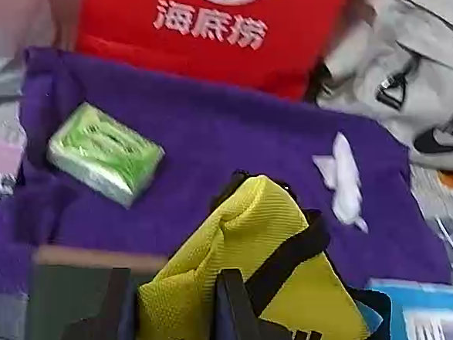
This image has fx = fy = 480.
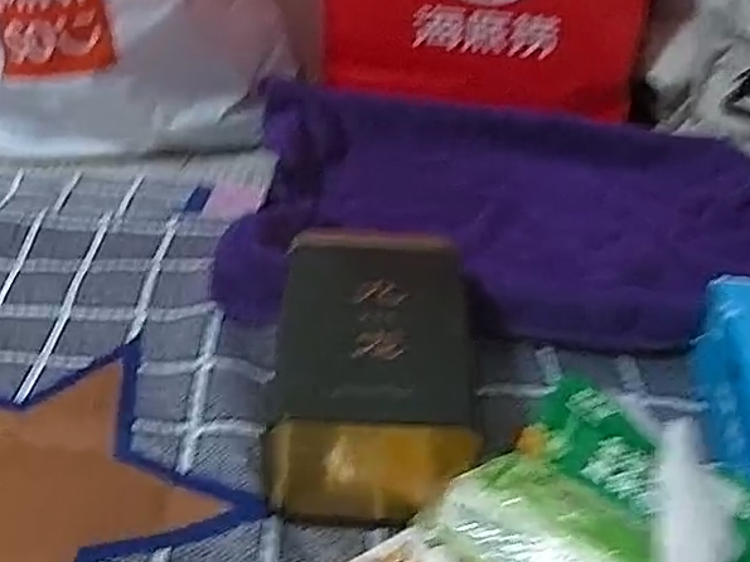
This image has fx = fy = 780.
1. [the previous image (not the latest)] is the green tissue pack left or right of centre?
left
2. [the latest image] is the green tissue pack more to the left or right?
right
